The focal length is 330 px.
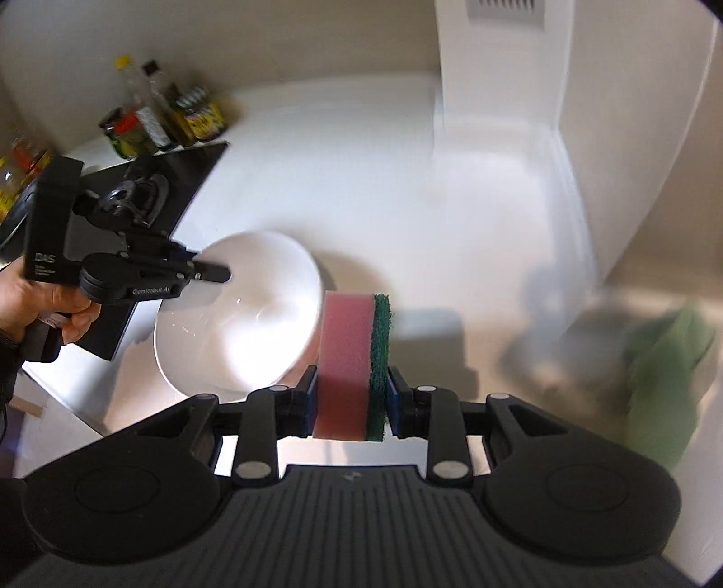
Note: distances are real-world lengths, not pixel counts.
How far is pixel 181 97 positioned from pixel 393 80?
0.397 metres

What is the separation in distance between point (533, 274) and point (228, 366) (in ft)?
1.106

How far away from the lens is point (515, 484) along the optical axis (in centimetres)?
4.9

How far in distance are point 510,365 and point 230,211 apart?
0.421 m

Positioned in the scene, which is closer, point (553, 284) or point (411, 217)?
point (553, 284)

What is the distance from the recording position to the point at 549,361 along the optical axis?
27.9 cm

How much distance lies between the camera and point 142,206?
491mm

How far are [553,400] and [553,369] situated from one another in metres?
0.030

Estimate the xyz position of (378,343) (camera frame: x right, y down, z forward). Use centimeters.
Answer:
(1.2, 2.0, 14.1)

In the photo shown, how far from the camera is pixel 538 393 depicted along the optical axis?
26.8 centimetres

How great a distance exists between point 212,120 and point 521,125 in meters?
0.521

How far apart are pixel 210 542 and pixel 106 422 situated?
43.8cm

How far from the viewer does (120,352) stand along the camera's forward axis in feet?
1.256

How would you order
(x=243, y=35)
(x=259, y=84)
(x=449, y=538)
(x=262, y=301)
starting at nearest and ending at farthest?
1. (x=449, y=538)
2. (x=262, y=301)
3. (x=243, y=35)
4. (x=259, y=84)

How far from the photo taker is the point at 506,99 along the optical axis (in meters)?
0.308

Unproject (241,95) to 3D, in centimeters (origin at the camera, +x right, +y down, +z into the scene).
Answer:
(-20.7, -37.9, 54.0)

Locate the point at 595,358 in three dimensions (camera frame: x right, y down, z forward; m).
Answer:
(0.238, 0.062, 0.262)

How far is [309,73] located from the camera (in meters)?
0.478

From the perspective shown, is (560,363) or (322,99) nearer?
(560,363)

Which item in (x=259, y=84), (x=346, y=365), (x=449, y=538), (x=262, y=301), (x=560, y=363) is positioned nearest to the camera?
(x=449, y=538)

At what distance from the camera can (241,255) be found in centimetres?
34.1

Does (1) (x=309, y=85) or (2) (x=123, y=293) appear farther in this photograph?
(1) (x=309, y=85)

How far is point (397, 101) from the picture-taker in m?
0.490
